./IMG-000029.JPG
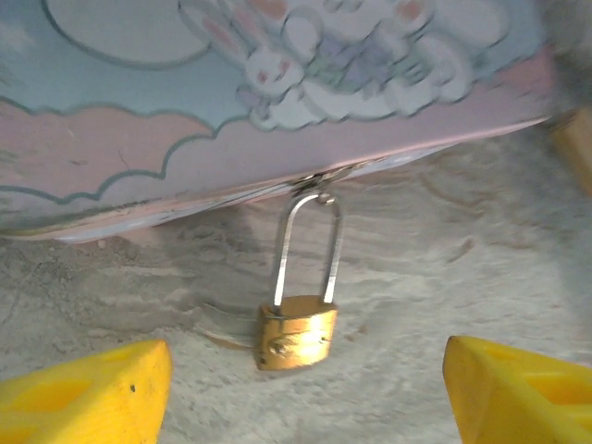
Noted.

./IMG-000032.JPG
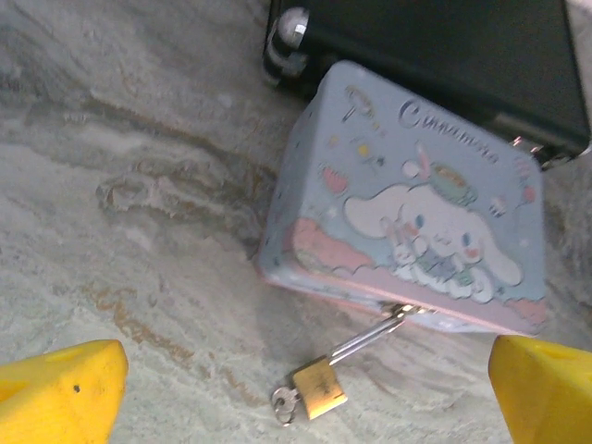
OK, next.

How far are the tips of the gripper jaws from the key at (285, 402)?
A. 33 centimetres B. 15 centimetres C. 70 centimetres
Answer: B.
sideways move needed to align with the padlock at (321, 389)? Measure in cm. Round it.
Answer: Right: 1 centimetre
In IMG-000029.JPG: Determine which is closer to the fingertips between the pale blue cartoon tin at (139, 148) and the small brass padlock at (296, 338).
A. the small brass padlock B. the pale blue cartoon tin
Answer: A.
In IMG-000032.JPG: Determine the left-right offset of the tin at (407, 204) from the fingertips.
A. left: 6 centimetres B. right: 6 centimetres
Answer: B.
